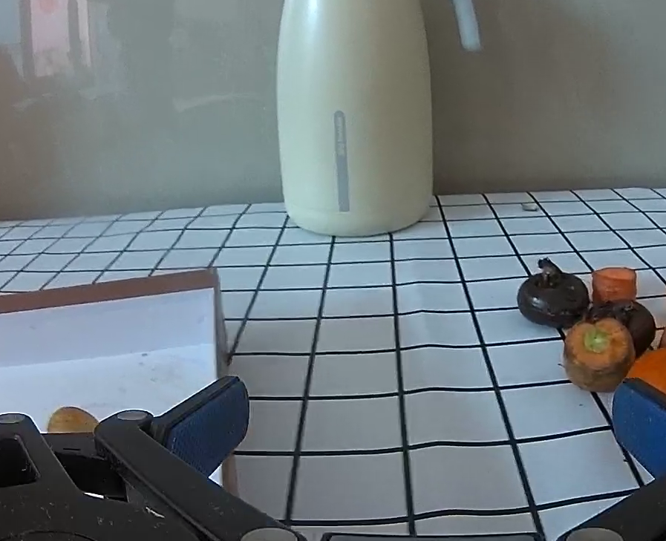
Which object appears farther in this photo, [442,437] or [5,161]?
[5,161]

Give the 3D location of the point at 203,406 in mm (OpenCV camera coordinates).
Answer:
(-29, 30, 118)

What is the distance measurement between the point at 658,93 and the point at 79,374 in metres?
0.600

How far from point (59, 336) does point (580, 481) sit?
28.9cm

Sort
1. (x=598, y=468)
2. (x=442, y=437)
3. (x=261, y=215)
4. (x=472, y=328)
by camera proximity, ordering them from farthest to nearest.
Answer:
1. (x=261, y=215)
2. (x=472, y=328)
3. (x=442, y=437)
4. (x=598, y=468)

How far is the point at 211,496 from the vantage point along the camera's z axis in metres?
0.075

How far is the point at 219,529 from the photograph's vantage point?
68 mm

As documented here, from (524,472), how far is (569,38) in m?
0.464

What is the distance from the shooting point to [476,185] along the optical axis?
570 millimetres

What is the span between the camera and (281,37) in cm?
43.6

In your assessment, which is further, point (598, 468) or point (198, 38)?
point (198, 38)

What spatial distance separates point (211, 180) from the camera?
59.5 cm

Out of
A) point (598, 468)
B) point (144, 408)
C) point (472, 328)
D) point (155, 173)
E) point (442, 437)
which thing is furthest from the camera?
point (155, 173)

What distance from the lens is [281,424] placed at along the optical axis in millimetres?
259

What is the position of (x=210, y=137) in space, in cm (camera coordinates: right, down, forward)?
(-13.5, -14.0, 57.7)

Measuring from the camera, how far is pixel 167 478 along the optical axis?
3.14 inches

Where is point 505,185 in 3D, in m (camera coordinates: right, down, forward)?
(0.183, -0.090, 0.567)

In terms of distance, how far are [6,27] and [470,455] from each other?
0.671 m

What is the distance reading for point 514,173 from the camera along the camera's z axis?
561 millimetres

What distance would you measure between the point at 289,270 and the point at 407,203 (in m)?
0.119

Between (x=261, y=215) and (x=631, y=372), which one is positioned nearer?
(x=631, y=372)

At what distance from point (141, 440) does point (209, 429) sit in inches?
1.14

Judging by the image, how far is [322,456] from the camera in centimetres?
23.7
